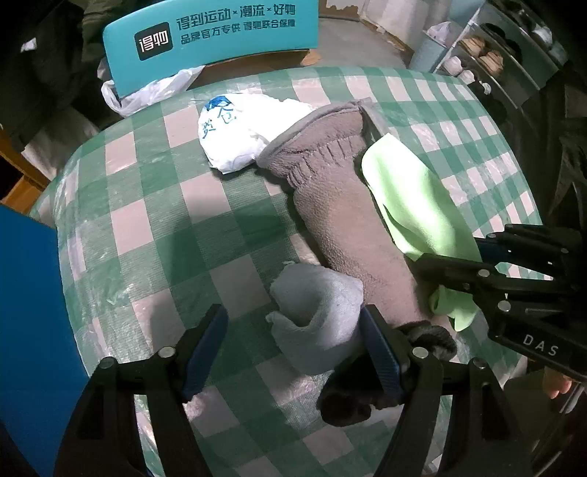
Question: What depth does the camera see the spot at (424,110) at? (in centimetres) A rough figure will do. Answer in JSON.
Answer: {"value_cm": 20}

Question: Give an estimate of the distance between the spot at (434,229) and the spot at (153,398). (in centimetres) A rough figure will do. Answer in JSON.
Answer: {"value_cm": 15}

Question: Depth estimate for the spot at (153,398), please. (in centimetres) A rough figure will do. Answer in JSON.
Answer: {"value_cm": 5}

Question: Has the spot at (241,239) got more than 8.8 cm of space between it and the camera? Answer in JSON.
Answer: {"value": true}

